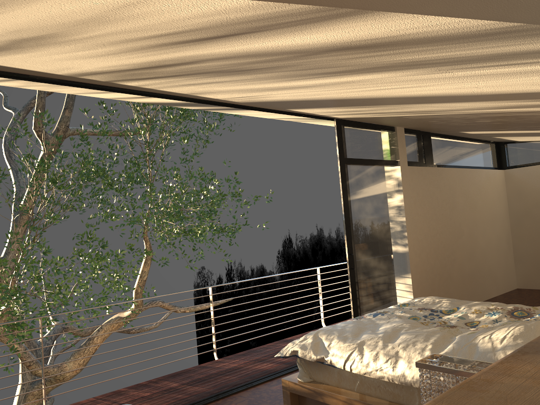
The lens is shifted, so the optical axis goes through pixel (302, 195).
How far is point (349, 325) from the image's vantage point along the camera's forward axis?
3407 mm

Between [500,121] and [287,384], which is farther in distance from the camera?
[500,121]

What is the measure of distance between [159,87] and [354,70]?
5.09 ft

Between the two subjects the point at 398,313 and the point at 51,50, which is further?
the point at 398,313

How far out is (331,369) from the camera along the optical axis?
311 centimetres

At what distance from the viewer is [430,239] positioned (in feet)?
20.0

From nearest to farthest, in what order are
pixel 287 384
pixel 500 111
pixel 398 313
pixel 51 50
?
pixel 51 50, pixel 287 384, pixel 398 313, pixel 500 111

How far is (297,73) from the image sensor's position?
280 centimetres

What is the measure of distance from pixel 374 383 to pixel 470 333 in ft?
2.13

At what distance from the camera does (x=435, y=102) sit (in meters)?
3.78

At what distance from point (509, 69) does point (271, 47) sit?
52.7 inches

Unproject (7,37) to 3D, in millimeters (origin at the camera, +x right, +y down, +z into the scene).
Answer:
(-1378, -738, 2179)

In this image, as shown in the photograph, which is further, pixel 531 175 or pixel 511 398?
pixel 531 175

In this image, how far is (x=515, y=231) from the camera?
25.3ft

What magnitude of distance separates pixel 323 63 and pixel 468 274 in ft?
16.6

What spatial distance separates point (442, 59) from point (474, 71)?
0.38 meters

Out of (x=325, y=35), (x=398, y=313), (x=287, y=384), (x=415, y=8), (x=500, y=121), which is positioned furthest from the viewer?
(x=500, y=121)

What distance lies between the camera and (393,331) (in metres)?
3.09

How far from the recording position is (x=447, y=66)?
2524 mm

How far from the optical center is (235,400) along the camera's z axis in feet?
12.2

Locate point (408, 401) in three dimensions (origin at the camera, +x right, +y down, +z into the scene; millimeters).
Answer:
(607, 1179, 2667)

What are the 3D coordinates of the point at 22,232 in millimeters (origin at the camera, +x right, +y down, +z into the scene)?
(-6608, 867, 10989)

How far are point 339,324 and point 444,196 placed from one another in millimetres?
3513
